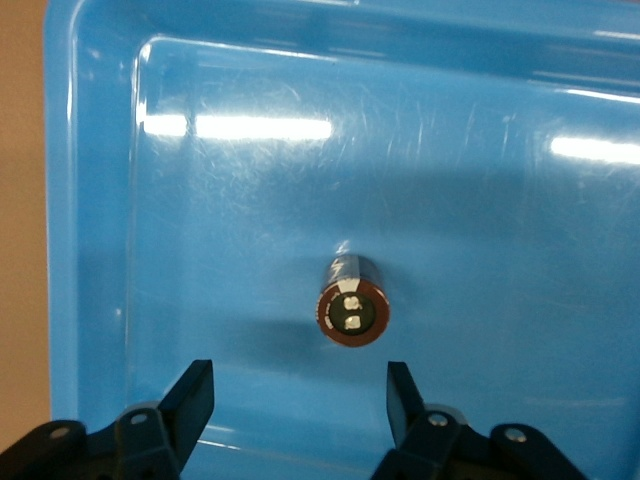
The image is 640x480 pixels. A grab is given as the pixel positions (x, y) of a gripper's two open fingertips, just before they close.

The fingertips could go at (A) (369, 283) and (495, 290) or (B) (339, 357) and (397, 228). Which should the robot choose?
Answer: B

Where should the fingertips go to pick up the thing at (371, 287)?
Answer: [[299, 289], [408, 289]]

